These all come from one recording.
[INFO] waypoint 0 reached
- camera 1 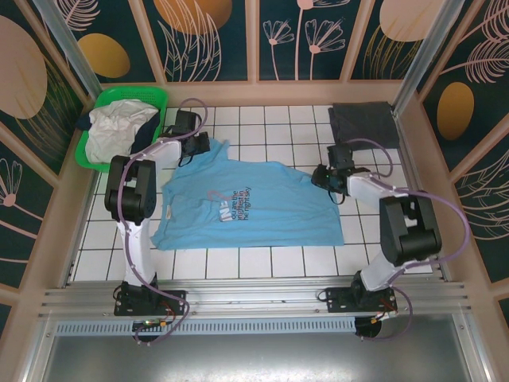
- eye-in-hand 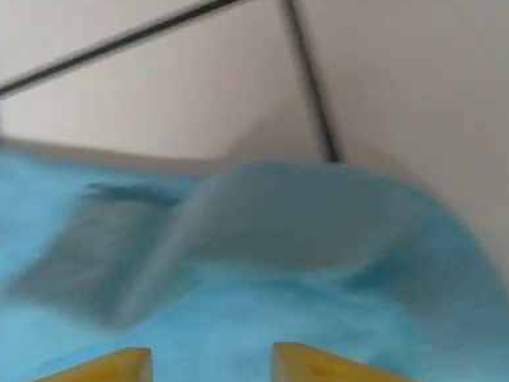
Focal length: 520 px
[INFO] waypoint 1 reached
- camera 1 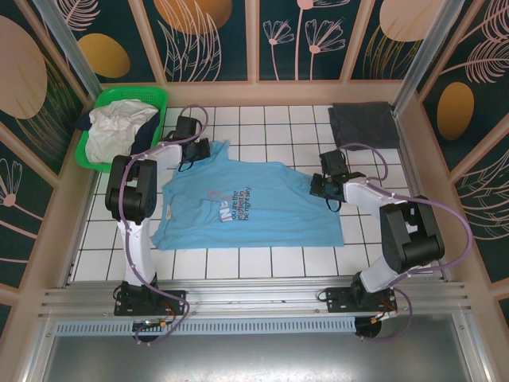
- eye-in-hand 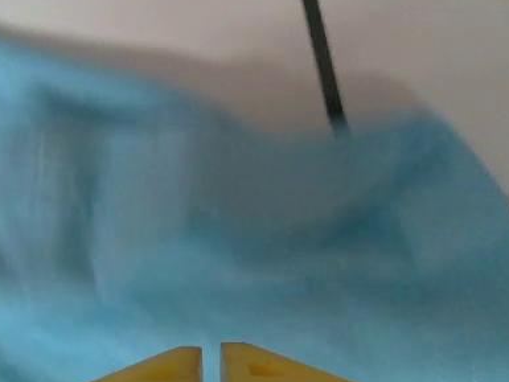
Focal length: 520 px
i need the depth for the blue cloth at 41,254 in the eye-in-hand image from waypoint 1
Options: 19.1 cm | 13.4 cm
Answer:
13.4 cm
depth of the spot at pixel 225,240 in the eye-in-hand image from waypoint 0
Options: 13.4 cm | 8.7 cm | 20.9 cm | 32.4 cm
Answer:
13.4 cm
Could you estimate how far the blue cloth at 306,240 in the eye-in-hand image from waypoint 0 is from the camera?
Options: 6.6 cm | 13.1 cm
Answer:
13.1 cm
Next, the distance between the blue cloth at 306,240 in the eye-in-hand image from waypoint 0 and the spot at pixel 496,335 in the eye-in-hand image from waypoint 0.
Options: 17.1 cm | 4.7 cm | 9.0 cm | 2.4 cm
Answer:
4.7 cm
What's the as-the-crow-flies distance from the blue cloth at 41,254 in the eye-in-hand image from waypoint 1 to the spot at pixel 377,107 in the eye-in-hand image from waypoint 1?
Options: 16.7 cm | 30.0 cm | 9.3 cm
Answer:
9.3 cm
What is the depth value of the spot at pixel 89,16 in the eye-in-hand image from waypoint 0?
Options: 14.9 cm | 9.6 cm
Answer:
14.9 cm
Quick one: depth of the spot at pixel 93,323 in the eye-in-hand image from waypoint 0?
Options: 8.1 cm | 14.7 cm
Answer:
14.7 cm
